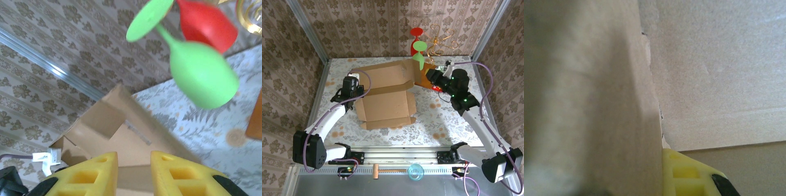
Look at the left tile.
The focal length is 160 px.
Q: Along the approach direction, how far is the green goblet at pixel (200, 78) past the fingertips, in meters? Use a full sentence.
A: Ignoring sideways offset, the green goblet at pixel (200, 78) is ahead of the fingertips along the gripper's axis by 0.138 meters.
